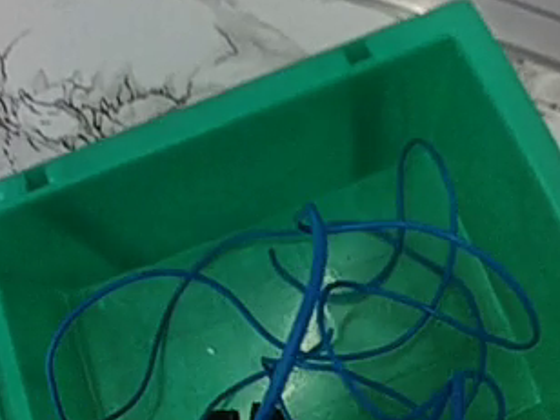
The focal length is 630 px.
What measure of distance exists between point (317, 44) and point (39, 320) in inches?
5.89

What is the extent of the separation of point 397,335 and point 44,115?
16.7 centimetres

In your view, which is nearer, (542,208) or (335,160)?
(542,208)

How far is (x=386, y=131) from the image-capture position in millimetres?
190

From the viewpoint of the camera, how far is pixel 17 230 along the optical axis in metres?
0.164

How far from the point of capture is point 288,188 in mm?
202

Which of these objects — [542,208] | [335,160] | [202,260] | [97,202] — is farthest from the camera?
[202,260]

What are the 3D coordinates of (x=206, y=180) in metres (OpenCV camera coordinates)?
(-0.021, -0.008, 0.177)

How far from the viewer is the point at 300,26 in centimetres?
25.0

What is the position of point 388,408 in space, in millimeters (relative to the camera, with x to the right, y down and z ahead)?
(36, 66, 201)

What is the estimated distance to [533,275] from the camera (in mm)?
163

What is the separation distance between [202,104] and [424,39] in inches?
2.32

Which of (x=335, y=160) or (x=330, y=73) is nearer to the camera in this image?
(x=330, y=73)

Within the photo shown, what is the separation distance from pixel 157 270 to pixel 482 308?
0.373 feet

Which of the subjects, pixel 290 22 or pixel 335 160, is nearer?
pixel 335 160

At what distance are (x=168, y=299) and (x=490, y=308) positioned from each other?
0.111 m

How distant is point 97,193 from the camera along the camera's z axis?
0.529ft

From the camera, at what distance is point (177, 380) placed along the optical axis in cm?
21.1

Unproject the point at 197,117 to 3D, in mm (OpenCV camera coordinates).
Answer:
(-21, -23, 154)

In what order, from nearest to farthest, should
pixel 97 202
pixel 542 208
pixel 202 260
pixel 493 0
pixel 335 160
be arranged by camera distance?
pixel 542 208, pixel 97 202, pixel 335 160, pixel 202 260, pixel 493 0

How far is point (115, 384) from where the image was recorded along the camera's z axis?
0.213 metres

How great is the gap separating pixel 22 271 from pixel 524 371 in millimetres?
166

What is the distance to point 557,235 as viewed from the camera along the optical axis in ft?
0.459
